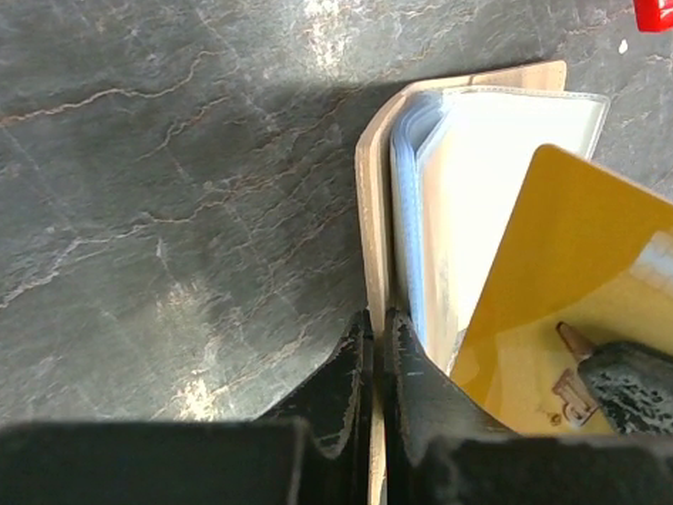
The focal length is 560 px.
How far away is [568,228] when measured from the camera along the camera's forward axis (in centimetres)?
10.6

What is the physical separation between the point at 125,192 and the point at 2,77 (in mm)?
34

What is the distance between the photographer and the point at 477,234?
0.676 feet

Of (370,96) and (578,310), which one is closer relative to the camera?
(578,310)

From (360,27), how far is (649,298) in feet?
0.356

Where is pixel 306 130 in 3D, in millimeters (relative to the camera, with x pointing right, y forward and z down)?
(-8, 160, -35)

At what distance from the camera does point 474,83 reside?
0.629 ft

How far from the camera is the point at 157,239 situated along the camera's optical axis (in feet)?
0.475

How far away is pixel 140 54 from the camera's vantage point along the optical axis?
128 mm

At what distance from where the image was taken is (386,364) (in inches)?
4.22

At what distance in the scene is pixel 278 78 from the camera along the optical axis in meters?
0.149

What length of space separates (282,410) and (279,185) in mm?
87

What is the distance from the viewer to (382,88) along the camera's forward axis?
0.561ft

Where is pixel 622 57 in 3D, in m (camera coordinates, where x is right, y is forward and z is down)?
(0.134, 0.249, -0.092)

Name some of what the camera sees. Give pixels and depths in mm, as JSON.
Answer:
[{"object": "beige card holder", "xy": [376, 179], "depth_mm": 126}, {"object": "orange credit card", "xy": [606, 279], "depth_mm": 102}]

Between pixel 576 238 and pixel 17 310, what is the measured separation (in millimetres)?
122

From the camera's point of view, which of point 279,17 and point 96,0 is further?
point 279,17

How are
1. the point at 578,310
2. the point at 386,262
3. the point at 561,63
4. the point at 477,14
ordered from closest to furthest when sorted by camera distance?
1. the point at 578,310
2. the point at 386,262
3. the point at 477,14
4. the point at 561,63
